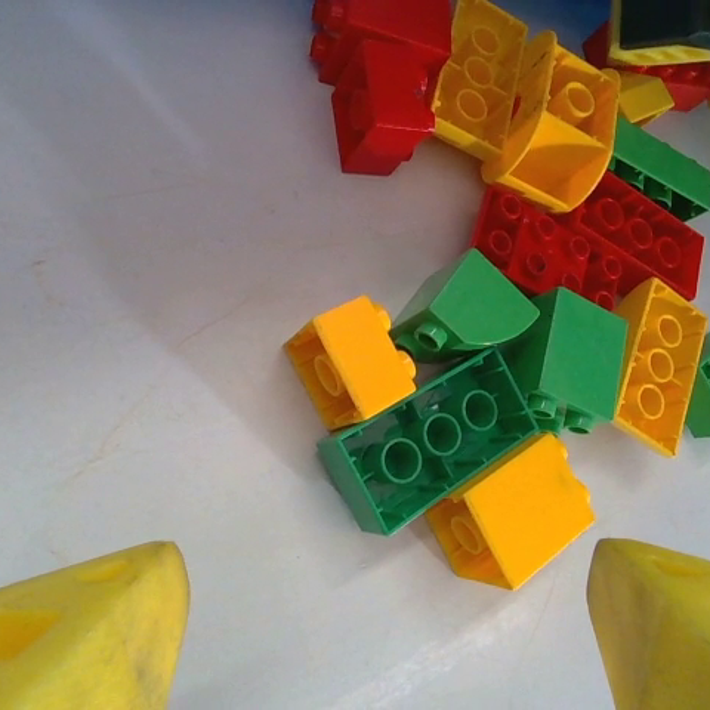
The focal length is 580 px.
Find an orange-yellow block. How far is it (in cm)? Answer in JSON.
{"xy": [514, 514], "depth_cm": 17.1}
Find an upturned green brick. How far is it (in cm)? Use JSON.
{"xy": [437, 444], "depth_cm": 18.1}
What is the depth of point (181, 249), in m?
0.180
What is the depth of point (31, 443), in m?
0.153
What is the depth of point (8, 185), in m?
0.164
